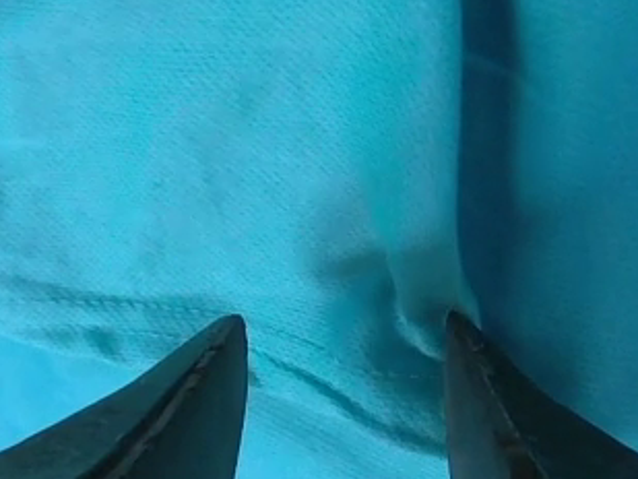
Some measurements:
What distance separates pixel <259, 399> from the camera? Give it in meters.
0.18
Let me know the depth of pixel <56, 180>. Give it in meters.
0.18
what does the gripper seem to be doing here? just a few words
handling or folding some fabric
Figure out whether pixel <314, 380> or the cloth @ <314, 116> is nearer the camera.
cloth @ <314, 116>
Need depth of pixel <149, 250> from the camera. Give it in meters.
0.17
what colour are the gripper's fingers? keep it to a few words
black or dark grey
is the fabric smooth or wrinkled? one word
wrinkled
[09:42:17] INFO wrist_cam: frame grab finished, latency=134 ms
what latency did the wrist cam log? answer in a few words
134 ms
